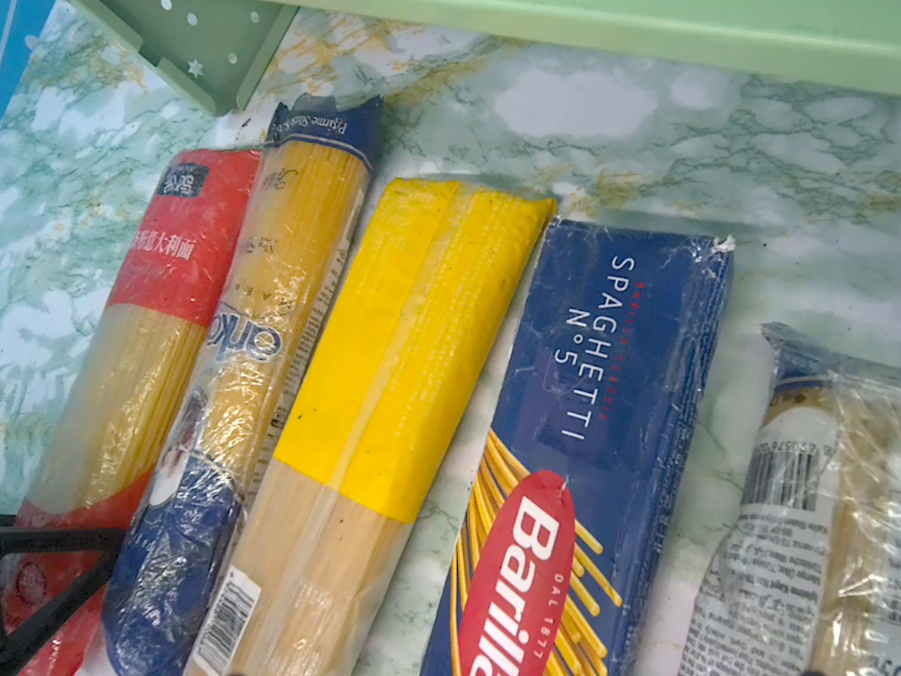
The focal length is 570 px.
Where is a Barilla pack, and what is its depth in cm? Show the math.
Pixel: (549, 503)
Edges: (456, 546), (645, 598)
Apparent size = sqrt((645 - 456)^2 + (598 - 546)^2) = 196 px
Actual size ≈ 6.6 cm
Distance = focal length * actual size / apparent size = 570 * 6.6 / 196 = 19.2 cm
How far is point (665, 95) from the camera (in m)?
0.267
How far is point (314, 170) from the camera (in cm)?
29.0
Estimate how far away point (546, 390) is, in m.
0.206
